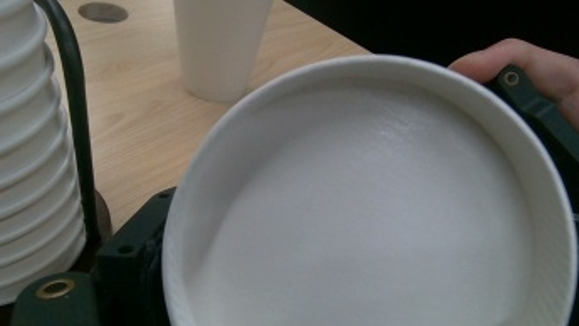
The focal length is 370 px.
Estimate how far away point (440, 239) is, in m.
0.076
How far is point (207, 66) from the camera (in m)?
0.306
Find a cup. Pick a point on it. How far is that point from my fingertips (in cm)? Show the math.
Where the fingertips would meet: pixel (324, 208), depth ≈ 11.2 cm
Cup: pixel (371, 244), depth ≈ 7.7 cm
Forward = object depth - fingertip depth = 7.7 - 11.2 = -3.5 cm
Right of the fingertips ≈ 0.7 cm
Down from the fingertips ≈ 0.7 cm
Total distance = sqrt(forward^2 + right^2 + down^2) = sqrt((-3.5)^2 + 0.7^2 + 0.7^2) = 3.6 cm
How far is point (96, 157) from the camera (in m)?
0.259
